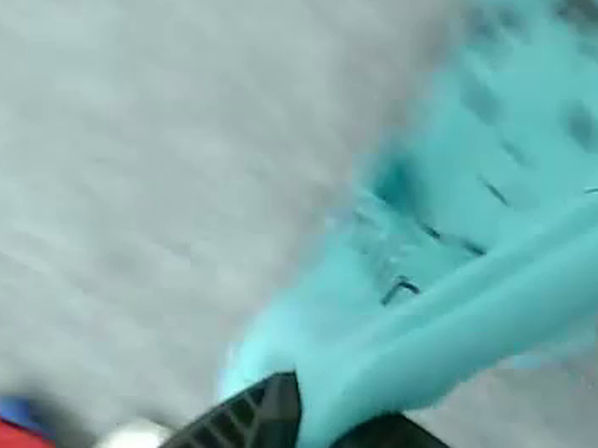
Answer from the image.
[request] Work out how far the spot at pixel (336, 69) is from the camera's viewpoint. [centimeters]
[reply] about 31.9 centimeters
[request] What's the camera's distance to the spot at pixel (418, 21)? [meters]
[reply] about 0.308 meters
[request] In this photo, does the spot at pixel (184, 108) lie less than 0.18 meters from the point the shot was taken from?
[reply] no
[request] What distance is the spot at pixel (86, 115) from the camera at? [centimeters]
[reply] about 36.2 centimeters
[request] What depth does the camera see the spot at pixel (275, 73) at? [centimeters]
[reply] about 33.0 centimeters
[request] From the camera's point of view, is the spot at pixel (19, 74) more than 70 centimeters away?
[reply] no
